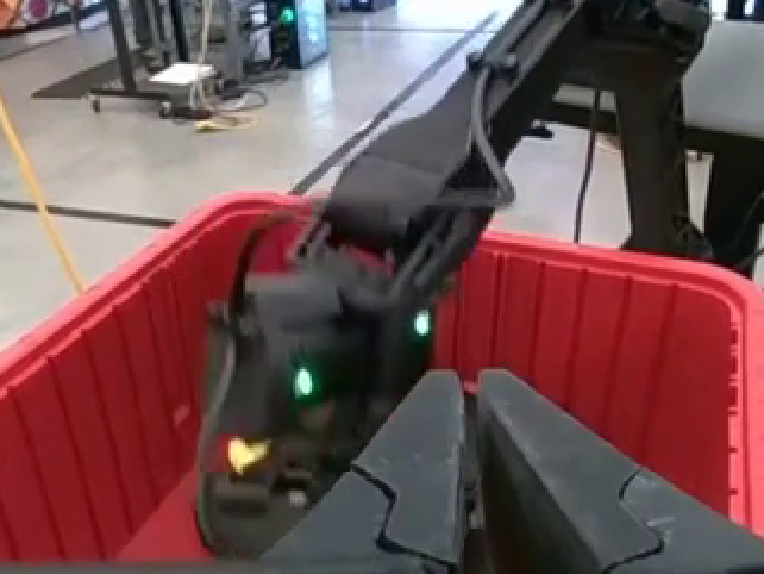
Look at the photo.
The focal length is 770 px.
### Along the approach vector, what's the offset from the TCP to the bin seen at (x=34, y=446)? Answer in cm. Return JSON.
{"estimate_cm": 29.8}

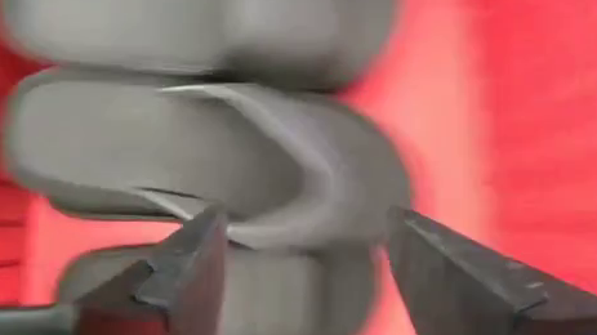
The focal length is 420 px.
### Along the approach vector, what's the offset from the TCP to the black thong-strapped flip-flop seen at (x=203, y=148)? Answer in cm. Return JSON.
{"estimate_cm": 16.6}

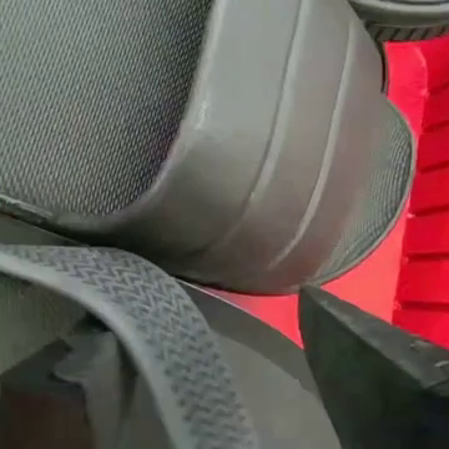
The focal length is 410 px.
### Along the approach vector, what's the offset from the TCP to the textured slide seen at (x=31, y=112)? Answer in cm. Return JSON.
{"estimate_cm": 1.8}

